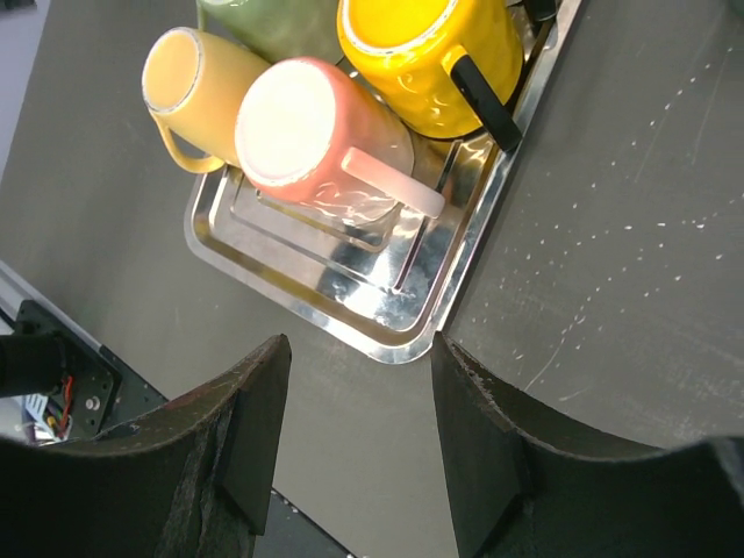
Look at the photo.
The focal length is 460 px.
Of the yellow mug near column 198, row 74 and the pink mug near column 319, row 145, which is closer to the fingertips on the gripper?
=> The pink mug.
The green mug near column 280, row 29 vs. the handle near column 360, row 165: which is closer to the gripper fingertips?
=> The handle.
